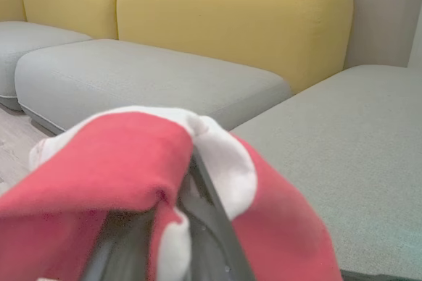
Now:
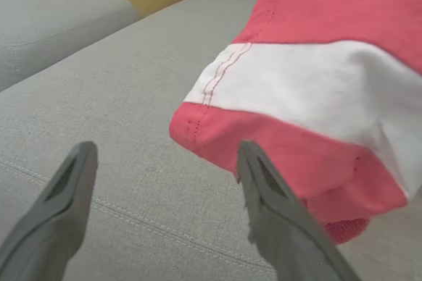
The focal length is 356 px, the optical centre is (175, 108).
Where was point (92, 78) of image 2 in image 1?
[258, 150]
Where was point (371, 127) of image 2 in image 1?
moved
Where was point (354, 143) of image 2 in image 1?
moved
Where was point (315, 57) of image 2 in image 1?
moved
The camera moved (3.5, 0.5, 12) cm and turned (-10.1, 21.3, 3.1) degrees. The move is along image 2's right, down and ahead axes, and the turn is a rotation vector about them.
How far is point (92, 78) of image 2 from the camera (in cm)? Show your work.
Match in image 1: (258, 150)
Lens distortion: small
Without the rotation = (258, 150) rotated by (10.1, -21.3, -3.1) degrees = (124, 85)
Disparity in x = 124 - 92 = 32 px
Pixels from centre = 124 - 175 = -51 px
Depth = (focal length × move right - pixels from centre × move ahead) / disparity = (356 × 3.5 - (-51) × 12) / 32 = (1246 - (-612)) / 32 = 1858 / 32 = 58.1 cm
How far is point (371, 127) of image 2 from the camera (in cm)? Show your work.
Match in image 1: it moved, so can't triangulate
Estimated depth ≈ 13.7 cm
